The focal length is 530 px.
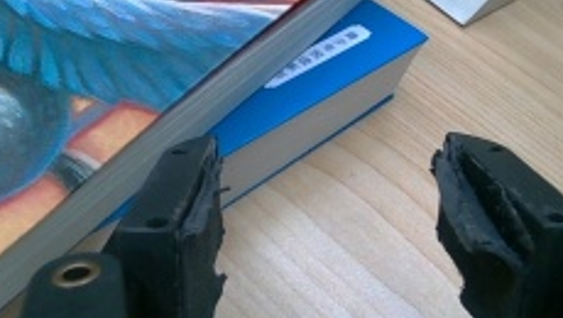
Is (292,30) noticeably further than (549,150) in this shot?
No

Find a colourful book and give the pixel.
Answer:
(18, 3)

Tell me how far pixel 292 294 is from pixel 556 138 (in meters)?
0.130

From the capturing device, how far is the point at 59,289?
65mm

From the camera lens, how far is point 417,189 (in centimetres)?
18.6

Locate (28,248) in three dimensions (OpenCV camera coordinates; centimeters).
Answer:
(-4.9, 1.7, 10.5)

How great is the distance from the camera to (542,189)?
3.10 inches

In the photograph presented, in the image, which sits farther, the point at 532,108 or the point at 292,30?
the point at 532,108

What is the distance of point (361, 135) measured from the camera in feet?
0.645

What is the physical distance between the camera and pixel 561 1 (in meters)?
0.275

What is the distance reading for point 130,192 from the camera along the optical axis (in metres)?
0.107

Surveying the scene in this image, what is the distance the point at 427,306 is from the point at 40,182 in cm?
11.4

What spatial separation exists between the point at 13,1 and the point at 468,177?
0.399 ft

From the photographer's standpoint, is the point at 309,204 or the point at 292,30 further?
the point at 309,204

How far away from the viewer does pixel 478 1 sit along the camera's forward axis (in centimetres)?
25.9

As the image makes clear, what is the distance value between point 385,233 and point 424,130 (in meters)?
0.050

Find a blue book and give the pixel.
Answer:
[321,77]

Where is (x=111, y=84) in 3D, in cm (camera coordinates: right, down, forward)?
(-3.9, -1.7, 12.2)

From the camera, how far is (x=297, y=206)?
0.174 meters
